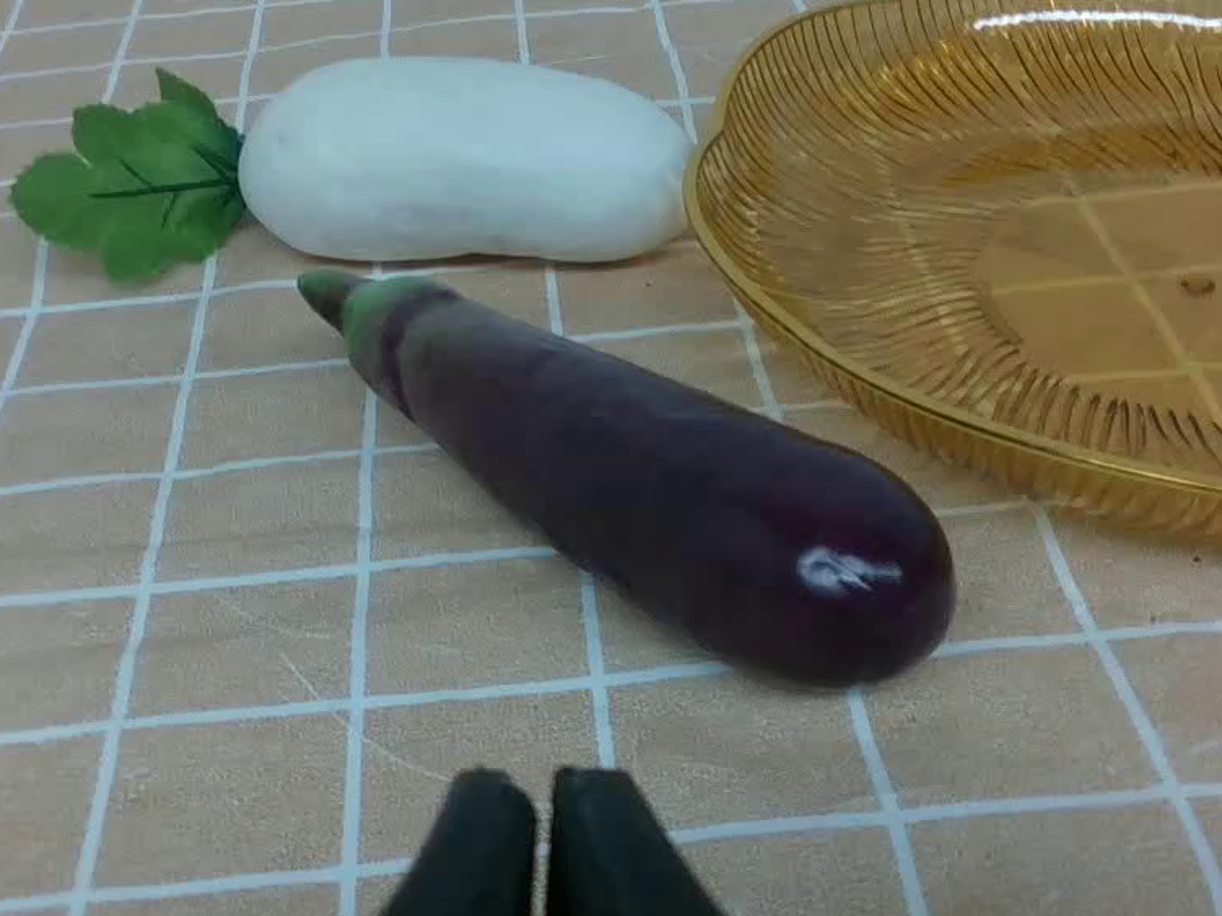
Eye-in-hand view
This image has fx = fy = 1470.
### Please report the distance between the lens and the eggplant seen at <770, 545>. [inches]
9.6 in

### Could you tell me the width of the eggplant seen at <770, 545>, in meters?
0.039 m

